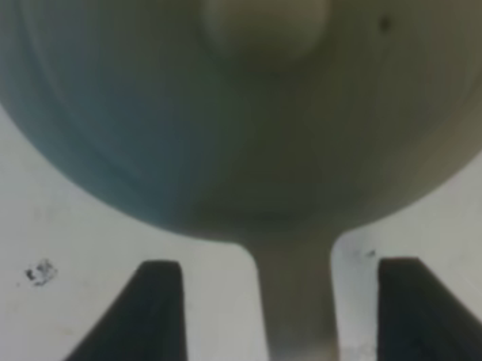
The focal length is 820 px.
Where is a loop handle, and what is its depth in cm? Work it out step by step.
Pixel: (296, 326)
Opposite edges: (263, 314), (335, 309)
Span in the image = sqrt((335 - 263)^2 + (314 - 309)^2) = 72 px
True span: about 1.1 cm
Distance from the camera = focal length * true span / span in the image = 820 * 1.1 / 72 = 12.5 cm
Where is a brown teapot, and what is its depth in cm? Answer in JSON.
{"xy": [265, 7], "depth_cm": 9.4}
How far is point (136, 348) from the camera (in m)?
0.10
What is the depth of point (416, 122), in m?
0.10
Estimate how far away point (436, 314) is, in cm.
9.9
